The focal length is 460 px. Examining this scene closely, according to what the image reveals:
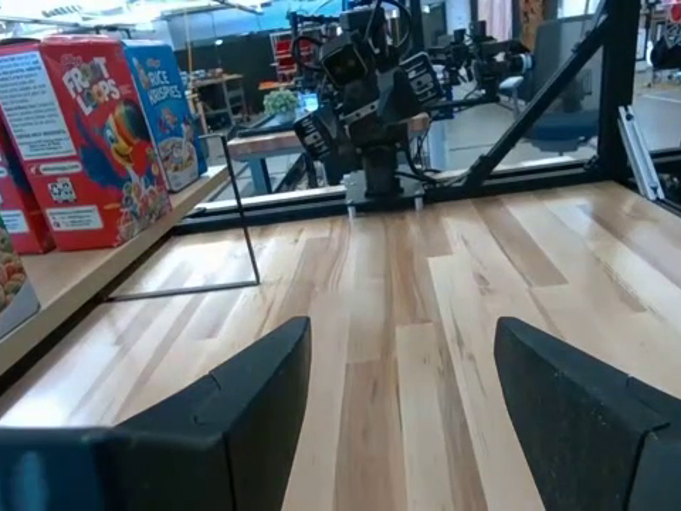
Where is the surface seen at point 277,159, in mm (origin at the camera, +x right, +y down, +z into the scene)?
(-285, -439, 2132)

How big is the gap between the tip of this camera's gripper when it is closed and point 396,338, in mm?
311

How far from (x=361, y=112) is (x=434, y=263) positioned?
203mm

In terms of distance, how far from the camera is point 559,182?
2.359ft

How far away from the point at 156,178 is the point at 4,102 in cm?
9.8

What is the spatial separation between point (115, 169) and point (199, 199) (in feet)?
0.407

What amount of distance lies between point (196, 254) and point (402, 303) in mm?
357

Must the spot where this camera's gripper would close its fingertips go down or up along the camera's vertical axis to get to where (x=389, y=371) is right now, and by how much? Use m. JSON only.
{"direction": "down", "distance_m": 0.074}

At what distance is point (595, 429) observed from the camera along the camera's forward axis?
0.214 ft

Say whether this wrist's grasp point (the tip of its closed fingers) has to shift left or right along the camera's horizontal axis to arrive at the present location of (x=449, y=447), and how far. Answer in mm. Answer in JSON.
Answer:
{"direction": "right", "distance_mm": 53}

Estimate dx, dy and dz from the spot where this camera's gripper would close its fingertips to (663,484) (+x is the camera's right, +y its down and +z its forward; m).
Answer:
(0.022, 0.008, -0.056)

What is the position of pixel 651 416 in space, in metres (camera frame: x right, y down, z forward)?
(0.042, 0.022, 0.059)

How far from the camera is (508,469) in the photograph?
26.7 cm

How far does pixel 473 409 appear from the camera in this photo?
316 millimetres

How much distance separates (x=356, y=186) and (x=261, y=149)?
3.542ft

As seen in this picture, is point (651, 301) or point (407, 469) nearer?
point (407, 469)

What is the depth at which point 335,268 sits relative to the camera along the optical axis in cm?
57.1

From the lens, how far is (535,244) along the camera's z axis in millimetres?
536

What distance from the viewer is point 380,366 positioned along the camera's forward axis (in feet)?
1.238

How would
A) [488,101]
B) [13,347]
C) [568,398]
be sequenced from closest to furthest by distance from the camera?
1. [568,398]
2. [13,347]
3. [488,101]

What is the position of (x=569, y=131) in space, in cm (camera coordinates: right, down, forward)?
(150.2, -81.3, 291.6)

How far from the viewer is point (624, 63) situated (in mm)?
638

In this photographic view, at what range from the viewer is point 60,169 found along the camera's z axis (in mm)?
276

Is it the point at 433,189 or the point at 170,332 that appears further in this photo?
the point at 433,189

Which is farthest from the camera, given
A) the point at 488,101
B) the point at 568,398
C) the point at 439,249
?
the point at 488,101

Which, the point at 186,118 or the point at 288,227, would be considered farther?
the point at 288,227

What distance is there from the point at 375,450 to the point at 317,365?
11.0 centimetres
